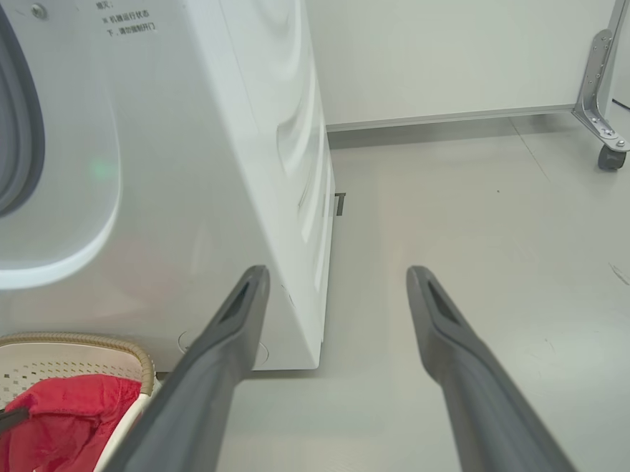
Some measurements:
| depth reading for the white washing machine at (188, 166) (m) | 0.246 |
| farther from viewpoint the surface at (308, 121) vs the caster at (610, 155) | caster at (610, 155) |
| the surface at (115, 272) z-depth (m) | 0.329 |
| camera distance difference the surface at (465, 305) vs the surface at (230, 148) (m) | 0.274 |
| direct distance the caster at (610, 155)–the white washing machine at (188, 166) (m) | 0.793 |
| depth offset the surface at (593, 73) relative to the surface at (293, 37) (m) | 0.239 |
